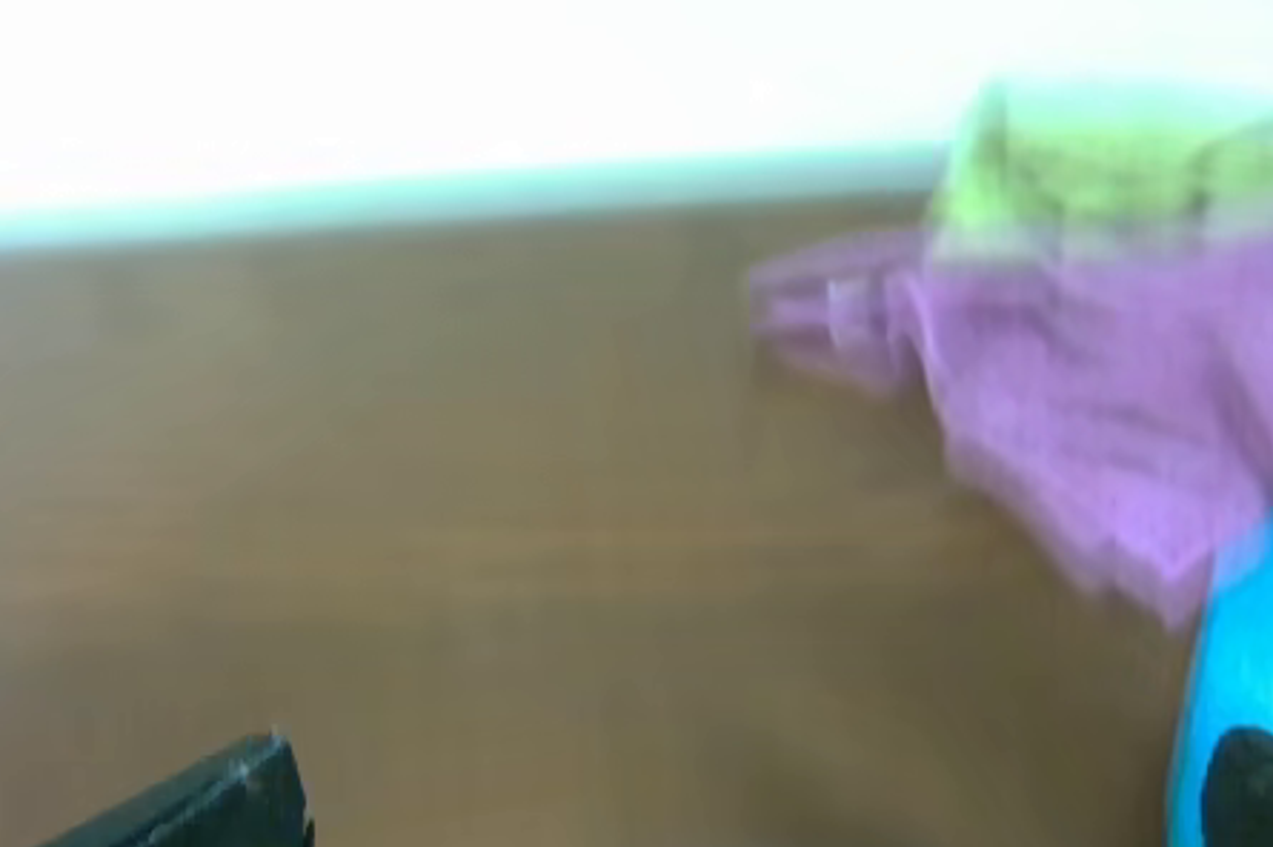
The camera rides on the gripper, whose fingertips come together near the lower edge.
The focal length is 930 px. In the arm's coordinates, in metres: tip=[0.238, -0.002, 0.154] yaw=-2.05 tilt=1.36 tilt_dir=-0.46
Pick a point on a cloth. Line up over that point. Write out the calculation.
Cloth: pixel (1185, 387)
Where the gripper would land: below the picture
Gap right in the picture ≈ 0.176 m
Gap up in the picture ≈ 0.279 m
Picture right, in the arm's axes = (cos(yaw), sin(yaw)) = (cos(-2.05), sin(-2.05)) = (-0.461, -0.887)
Picture up, in the arm's axes = (-sin(yaw), cos(yaw)) = (0.887, -0.461)
Move = gap right * picture right + gap up * picture up = 0.176 * (-0.461, -0.887) + 0.279 * (0.887, -0.461) = (0.166, -0.285) m
Goal = tip + move = (0.238, -0.002) + (0.166, -0.285) = (0.404, -0.287) m
Length of the move = sqrt(0.166^2 + (-0.285)^2) = 0.330 m
Lined up before moving (within 0.02 m)? 0.330 >= 0.02, so no
